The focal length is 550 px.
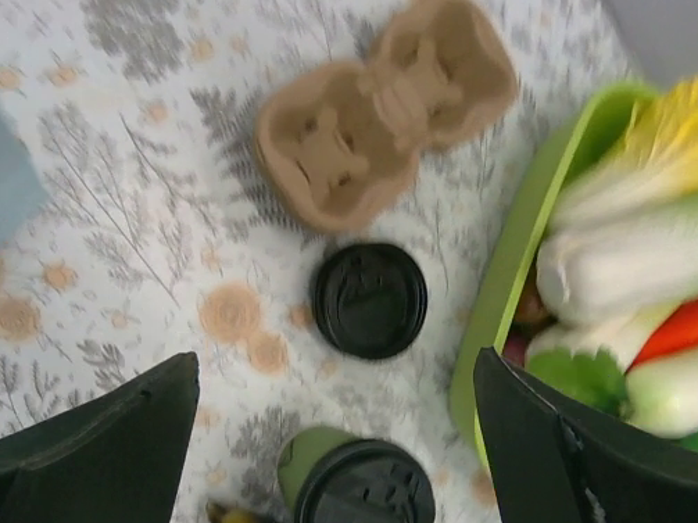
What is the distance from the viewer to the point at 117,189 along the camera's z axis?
0.378 metres

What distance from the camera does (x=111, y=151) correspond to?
1.240 ft

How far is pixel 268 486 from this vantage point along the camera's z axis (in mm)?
408

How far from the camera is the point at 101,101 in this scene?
0.377 m

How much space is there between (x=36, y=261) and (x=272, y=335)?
16.9 centimetres

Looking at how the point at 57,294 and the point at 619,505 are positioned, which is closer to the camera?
the point at 619,505

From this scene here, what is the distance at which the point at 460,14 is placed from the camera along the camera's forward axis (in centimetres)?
42.3

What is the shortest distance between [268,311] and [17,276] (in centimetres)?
17.1

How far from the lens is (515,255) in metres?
0.425

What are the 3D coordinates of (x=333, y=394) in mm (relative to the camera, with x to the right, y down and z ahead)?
(-12, 107, 430)

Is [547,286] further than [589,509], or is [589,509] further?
[547,286]

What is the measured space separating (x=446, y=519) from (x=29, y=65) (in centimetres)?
47.3

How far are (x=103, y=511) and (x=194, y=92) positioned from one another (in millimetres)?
361

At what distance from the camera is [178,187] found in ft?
1.291

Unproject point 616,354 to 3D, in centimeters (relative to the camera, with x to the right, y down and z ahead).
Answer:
(19.8, 6.9, 39.9)

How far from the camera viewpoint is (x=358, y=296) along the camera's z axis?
16.33 inches

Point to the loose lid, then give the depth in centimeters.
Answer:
(368, 300), 42.0 centimeters

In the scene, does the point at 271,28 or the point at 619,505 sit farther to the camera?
the point at 271,28
